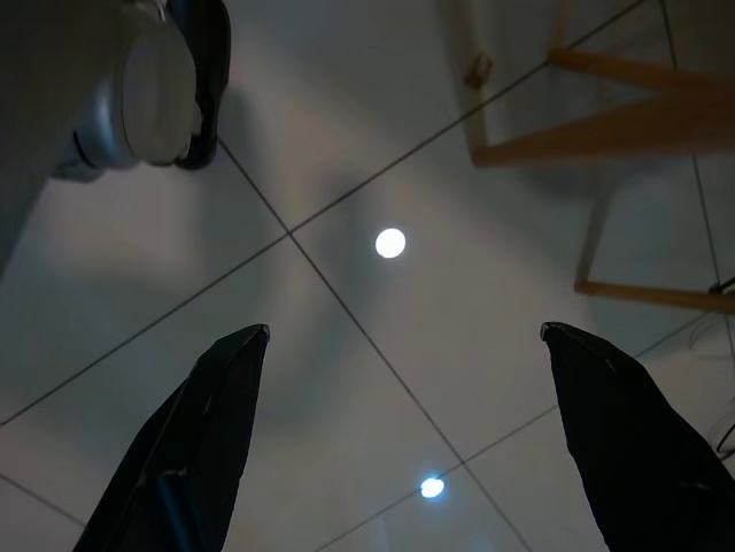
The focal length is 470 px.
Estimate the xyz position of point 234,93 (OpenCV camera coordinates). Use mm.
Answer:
(-165, -221, 580)

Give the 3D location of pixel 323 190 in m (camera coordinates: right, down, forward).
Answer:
(-0.061, -0.113, 0.656)

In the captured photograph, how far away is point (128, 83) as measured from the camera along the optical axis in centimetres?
24.1

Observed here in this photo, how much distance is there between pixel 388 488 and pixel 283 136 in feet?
2.339

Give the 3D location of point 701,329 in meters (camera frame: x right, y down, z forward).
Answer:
(0.676, 0.118, 0.938)

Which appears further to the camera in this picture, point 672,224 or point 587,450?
point 672,224

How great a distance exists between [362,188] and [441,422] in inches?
19.57

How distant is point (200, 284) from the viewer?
67.0 centimetres

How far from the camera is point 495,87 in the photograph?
2.114ft

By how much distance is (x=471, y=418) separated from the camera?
913mm

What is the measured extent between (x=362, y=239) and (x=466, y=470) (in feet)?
1.866

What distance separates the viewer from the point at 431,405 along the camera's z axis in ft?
2.886

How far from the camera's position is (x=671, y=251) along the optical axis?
866 mm

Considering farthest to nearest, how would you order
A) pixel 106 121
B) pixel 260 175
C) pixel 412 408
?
1. pixel 412 408
2. pixel 260 175
3. pixel 106 121

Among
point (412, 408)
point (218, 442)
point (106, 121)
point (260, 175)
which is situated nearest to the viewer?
point (218, 442)

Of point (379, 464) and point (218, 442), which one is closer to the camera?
point (218, 442)

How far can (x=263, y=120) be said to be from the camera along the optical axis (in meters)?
0.597

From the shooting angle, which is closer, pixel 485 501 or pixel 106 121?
pixel 106 121

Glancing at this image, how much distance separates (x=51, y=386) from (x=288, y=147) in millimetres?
518

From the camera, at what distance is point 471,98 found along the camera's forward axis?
638 millimetres

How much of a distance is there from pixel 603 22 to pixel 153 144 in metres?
0.631

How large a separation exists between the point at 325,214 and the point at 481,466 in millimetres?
642

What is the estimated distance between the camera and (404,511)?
96.7 cm
